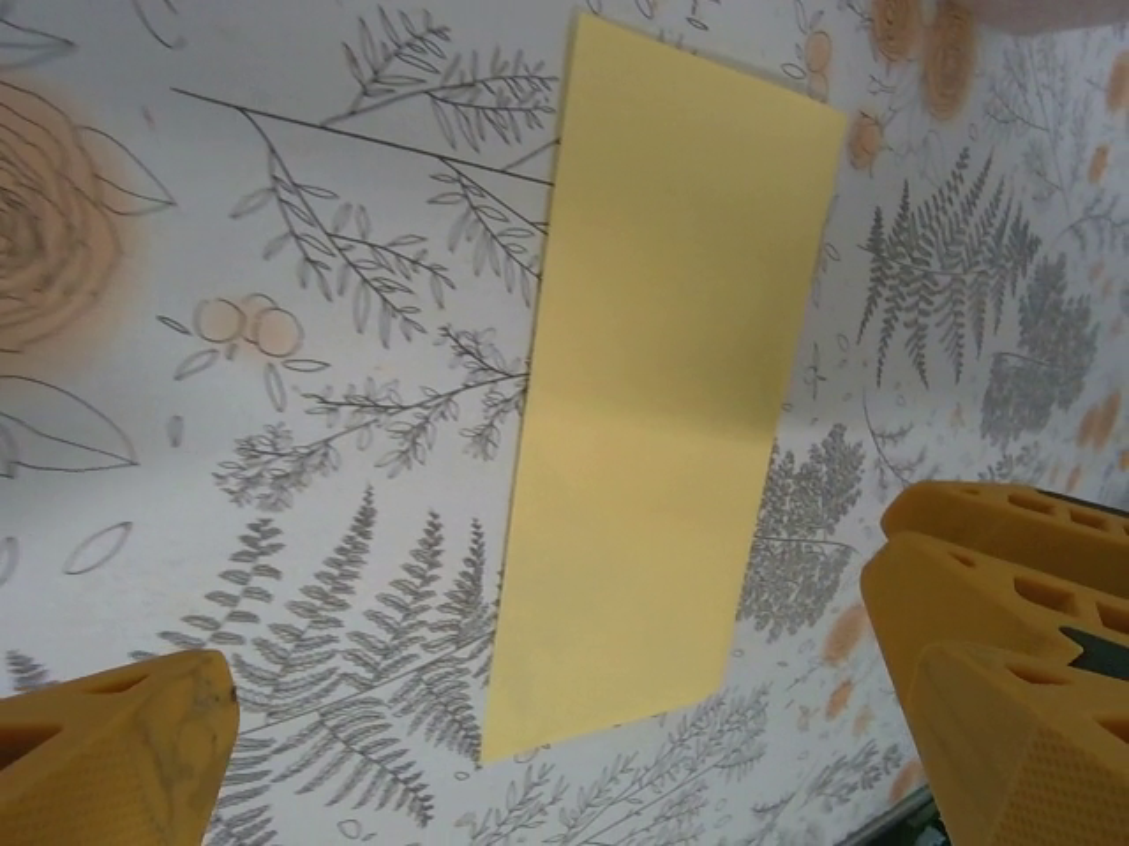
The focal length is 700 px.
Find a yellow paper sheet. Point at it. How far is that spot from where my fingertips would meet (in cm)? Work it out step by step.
Where the fingertips would meet: at (571, 681), depth: about 9.3 cm
Yellow paper sheet: at (695, 168), depth: about 18.7 cm
Ahead = object depth - fingertip depth = 18.7 - 9.3 = 9.4 cm
Right of the fingertips: about 3.6 cm
Down from the fingertips: about -10.4 cm
Straight-line distance = sqrt(ahead^2 + right^2 + down^2) = sqrt(9.4^2 + 3.6^2 + (-10.4)^2) = 14.5 cm
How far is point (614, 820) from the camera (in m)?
0.24
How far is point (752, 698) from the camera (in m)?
0.28
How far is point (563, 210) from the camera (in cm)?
16.6
